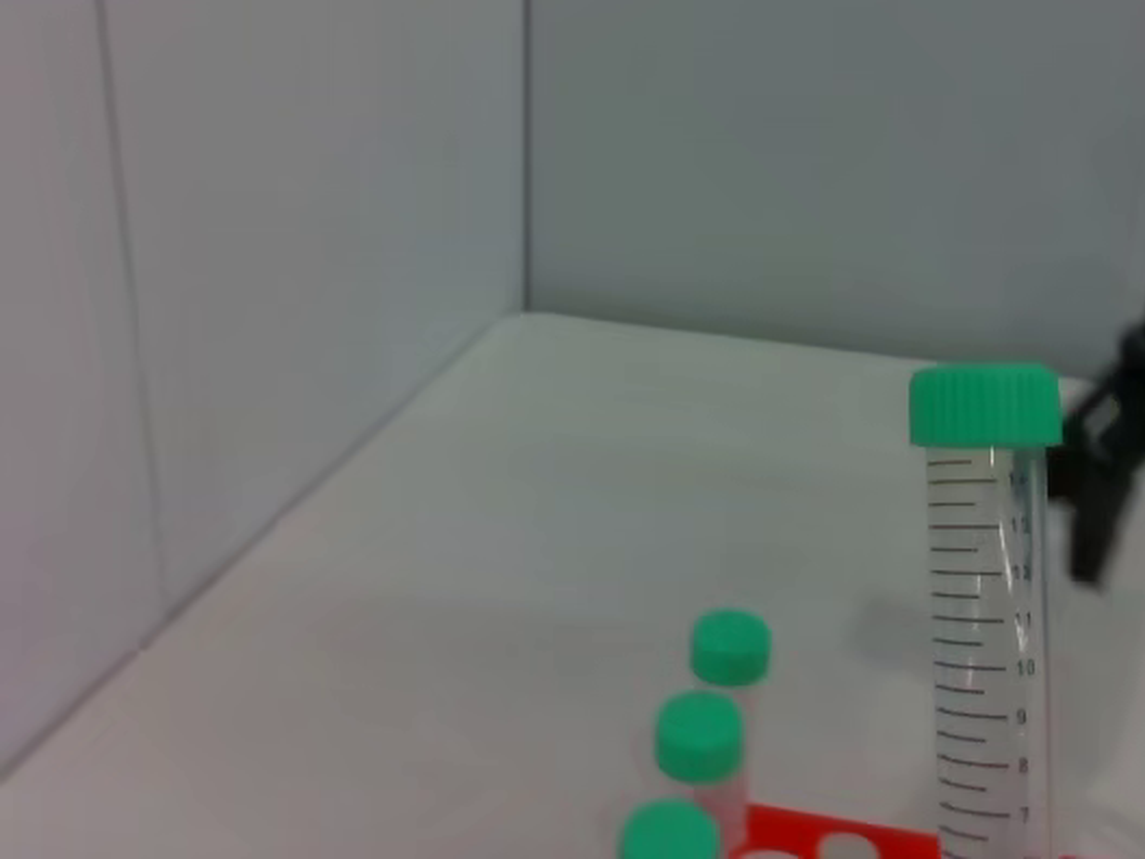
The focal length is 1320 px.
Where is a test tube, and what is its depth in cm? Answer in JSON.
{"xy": [701, 749], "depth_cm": 29.8}
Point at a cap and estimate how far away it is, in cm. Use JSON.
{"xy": [729, 640], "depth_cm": 33.3}
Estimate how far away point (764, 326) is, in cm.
83.2
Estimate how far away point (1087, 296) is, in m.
0.79
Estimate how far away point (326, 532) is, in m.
0.59
